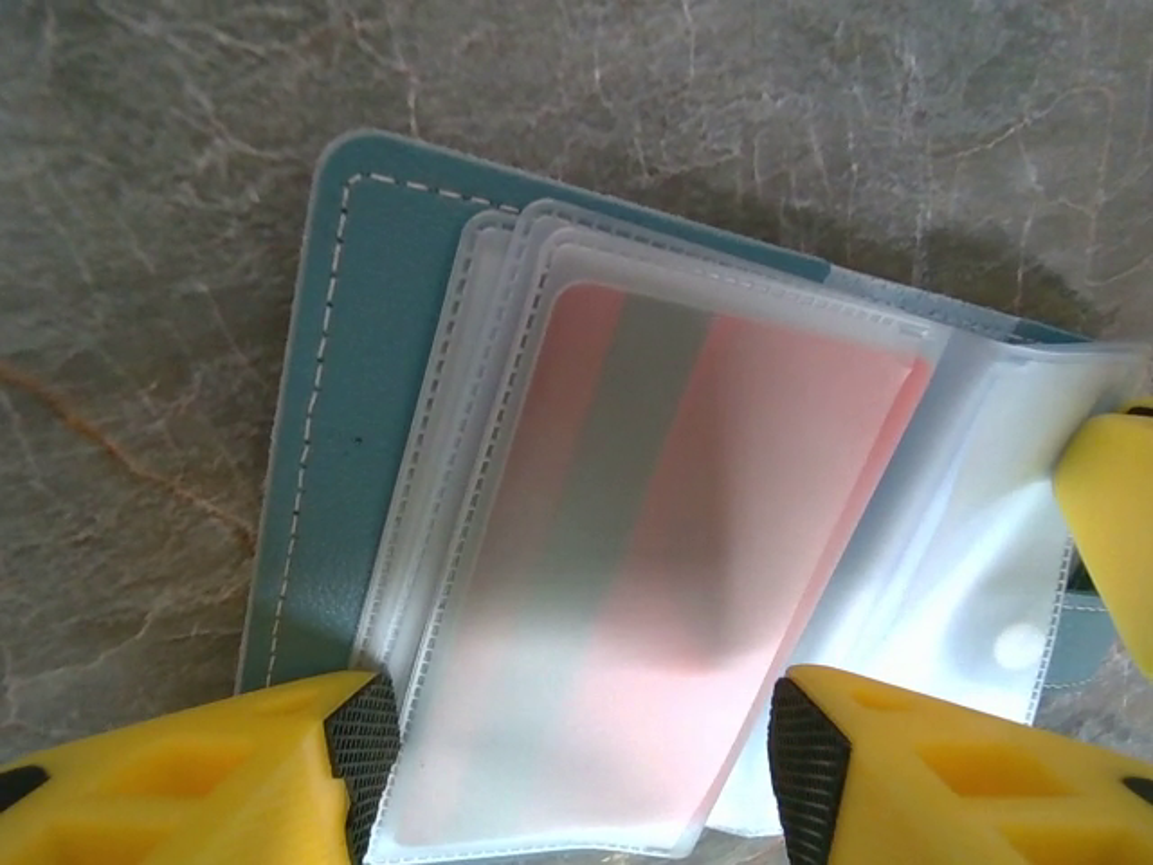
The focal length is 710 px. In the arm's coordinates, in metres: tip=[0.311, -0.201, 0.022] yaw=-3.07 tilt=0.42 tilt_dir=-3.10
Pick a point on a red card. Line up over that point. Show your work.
Red card: at (757, 543)
Going straight down, the gripper lands at: (567, 680)
Offset right in the picture ~ 0.028 m
Offset up in the picture ~ 0.016 m
Picture right, in the arm's axes = (cos(yaw), sin(yaw)) = (cos(-3.07), sin(-3.07)) = (-0.997, -0.072)
Picture up, in the arm's axes = (-sin(yaw), cos(yaw)) = (0.072, -0.997)
Move = offset right * picture right + offset up * picture up = 0.028 * (-0.997, -0.072) + 0.016 * (0.072, -0.997) = (-0.027, -0.018) m
Goal = tip + move = (0.311, -0.201) + (-0.027, -0.018) = (0.284, -0.219) m
Distance to move = sqrt((-0.027)**2 + (-0.018)**2) = 0.032 m
Lined up before moving (within 0.02 m)? 0.032 >= 0.02, so no
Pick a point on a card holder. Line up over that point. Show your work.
Card holder: at (352, 453)
Going straight down, the gripper lands at: (567, 680)
Offset right in the picture ~ -0.021 m
Offset up in the picture ~ 0.037 m
Picture right, in the arm's axes = (cos(yaw), sin(yaw)) = (cos(-3.07), sin(-3.07)) = (-0.997, -0.072)
Picture up, in the arm's axes = (-sin(yaw), cos(yaw)) = (0.072, -0.997)
Move = offset right * picture right + offset up * picture up = -0.021 * (-0.997, -0.072) + 0.037 * (0.072, -0.997) = (0.024, -0.035) m
Goal = tip + move = (0.311, -0.201) + (0.024, -0.035) = (0.335, -0.236) m
Distance to move = sqrt(0.024**2 + (-0.035)**2) = 0.042 m
Lined up before moving (within 0.02 m)? 0.042 >= 0.02, so no
